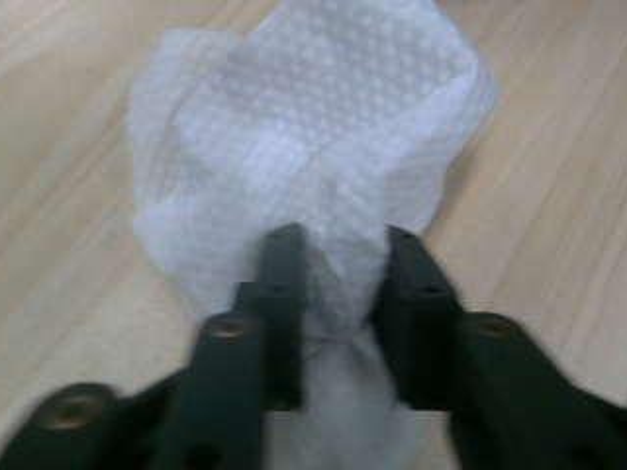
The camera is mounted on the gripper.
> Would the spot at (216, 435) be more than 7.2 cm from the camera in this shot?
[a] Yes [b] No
[b]
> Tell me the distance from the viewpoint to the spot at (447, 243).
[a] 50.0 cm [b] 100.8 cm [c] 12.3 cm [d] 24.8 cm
[c]
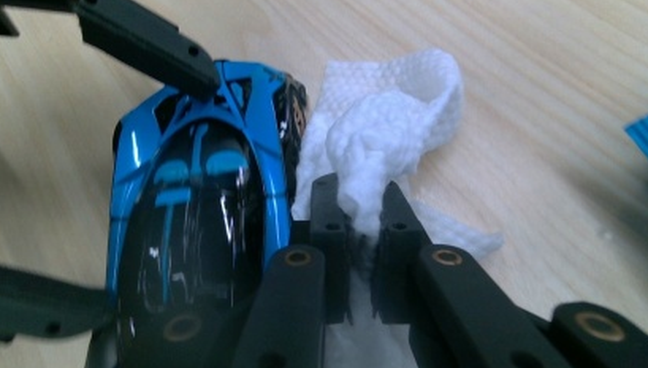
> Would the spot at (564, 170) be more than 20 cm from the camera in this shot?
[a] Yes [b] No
[b]
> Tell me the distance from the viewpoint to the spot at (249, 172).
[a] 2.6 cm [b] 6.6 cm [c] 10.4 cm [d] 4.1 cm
[c]
